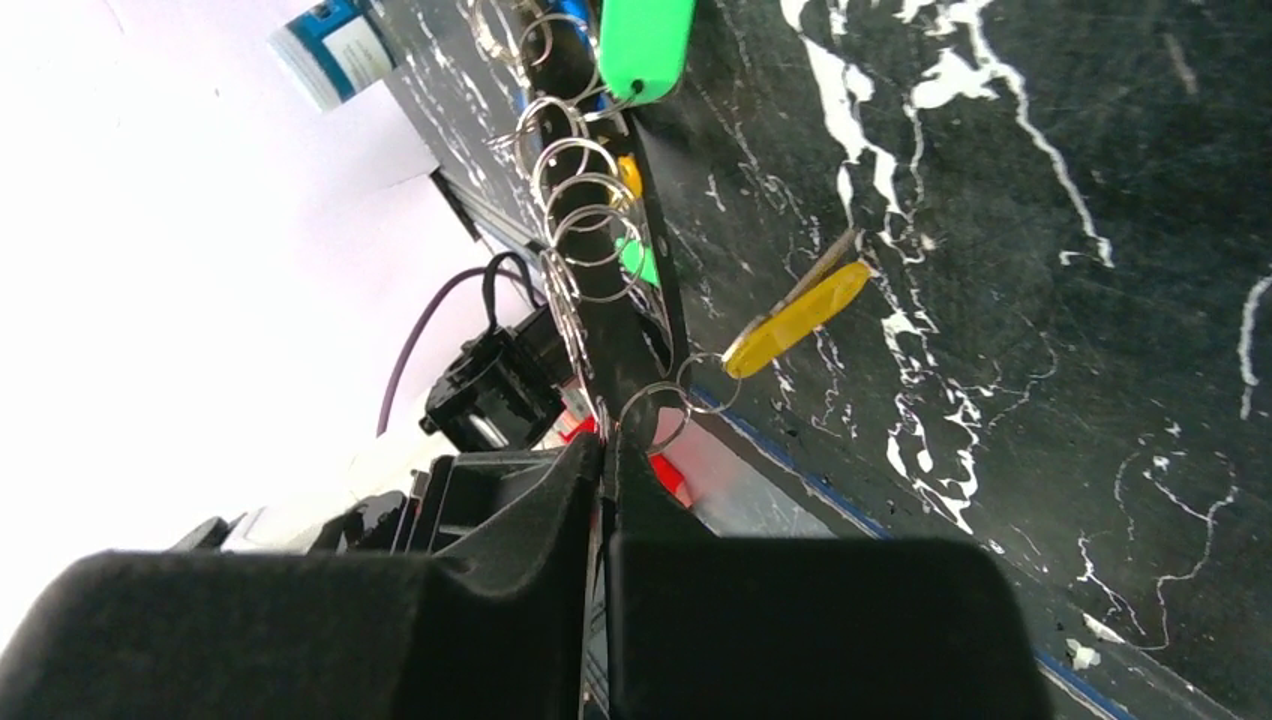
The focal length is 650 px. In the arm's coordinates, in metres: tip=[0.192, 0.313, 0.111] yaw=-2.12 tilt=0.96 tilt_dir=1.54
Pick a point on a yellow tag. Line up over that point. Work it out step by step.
Yellow tag: at (788, 326)
Where the gripper would land: (890, 213)
Offset right in the picture ~ 0.003 m
Offset up in the picture ~ -0.017 m
Picture right, in the arm's axes = (cos(yaw), sin(yaw)) = (cos(-2.12), sin(-2.12)) = (-0.522, -0.853)
Picture up, in the arm's axes = (-sin(yaw), cos(yaw)) = (0.853, -0.522)
Move = offset right * picture right + offset up * picture up = 0.003 * (-0.522, -0.853) + (-0.017) * (0.853, -0.522) = (-0.016, 0.006) m
Target = tip + move = (0.192, 0.313) + (-0.016, 0.006) = (0.176, 0.319) m
Length of the move = sqrt((-0.016)**2 + 0.006**2) = 0.017 m
Lined up before the move (within 0.02 m)? 0.017 < 0.02, so yes
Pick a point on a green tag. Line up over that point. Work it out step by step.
Green tag: at (629, 75)
Where the gripper would land: (890, 213)
Offset right in the picture ~ -0.072 m
Offset up in the picture ~ 0.005 m
Picture right, in the arm's axes = (cos(yaw), sin(yaw)) = (cos(-2.12), sin(-2.12)) = (-0.522, -0.853)
Picture up, in the arm's axes = (-sin(yaw), cos(yaw)) = (0.853, -0.522)
Move = offset right * picture right + offset up * picture up = -0.072 * (-0.522, -0.853) + 0.005 * (0.853, -0.522) = (0.042, 0.059) m
Target = tip + move = (0.192, 0.313) + (0.042, 0.059) = (0.234, 0.372) m
Length of the move = sqrt(0.042**2 + 0.059**2) = 0.072 m
Lined up before the move (within 0.02 m)? 0.072 >= 0.02, so no
